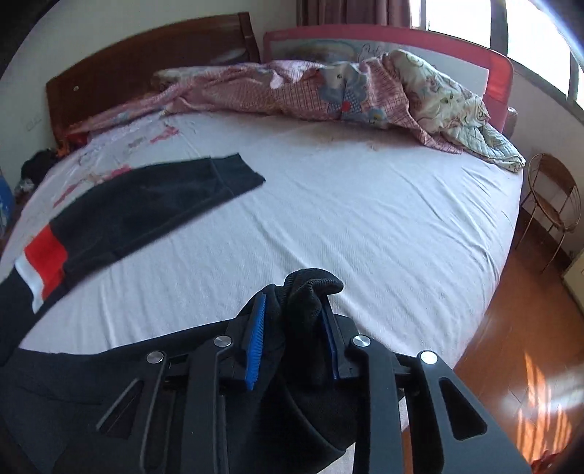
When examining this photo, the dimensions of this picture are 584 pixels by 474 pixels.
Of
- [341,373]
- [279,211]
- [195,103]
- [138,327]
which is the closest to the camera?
[341,373]

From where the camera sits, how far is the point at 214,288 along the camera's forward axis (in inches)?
8.11

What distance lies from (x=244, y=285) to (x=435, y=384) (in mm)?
182

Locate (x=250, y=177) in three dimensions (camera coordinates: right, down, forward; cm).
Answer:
(-6.0, -9.8, 31.2)

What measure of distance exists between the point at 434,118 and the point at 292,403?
0.58 m

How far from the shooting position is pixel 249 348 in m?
0.07

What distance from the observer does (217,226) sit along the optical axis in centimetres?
26.0

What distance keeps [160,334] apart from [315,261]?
16.8 centimetres

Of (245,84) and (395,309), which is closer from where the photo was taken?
(395,309)

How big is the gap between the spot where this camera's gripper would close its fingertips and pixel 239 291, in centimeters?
9.0

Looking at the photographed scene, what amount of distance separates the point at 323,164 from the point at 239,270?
22.5 cm

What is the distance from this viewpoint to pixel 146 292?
0.20 m

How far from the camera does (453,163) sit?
362 millimetres

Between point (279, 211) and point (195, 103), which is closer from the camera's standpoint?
point (279, 211)

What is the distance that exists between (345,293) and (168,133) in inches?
26.45

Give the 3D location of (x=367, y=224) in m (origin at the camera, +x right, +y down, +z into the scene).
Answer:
(0.089, -0.025, 0.257)

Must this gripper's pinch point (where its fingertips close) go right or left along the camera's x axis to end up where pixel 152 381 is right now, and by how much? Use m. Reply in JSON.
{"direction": "left", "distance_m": 0.045}

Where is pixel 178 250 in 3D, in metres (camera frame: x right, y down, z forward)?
(-0.131, 0.006, 0.237)

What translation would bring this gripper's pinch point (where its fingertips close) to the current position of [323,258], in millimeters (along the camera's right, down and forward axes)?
(30, -23, 98)

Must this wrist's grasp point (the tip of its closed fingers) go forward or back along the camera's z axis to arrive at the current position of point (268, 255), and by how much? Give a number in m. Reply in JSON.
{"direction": "forward", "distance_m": 0.102}

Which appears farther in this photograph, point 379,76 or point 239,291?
point 379,76

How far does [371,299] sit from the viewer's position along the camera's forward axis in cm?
19.7

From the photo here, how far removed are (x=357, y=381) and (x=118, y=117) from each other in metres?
1.34

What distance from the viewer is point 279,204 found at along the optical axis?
28.2cm

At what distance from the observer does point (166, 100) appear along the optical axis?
767mm

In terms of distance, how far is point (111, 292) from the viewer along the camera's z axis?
198 millimetres

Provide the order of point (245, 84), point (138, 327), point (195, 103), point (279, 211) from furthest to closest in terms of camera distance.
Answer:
1. point (195, 103)
2. point (245, 84)
3. point (279, 211)
4. point (138, 327)
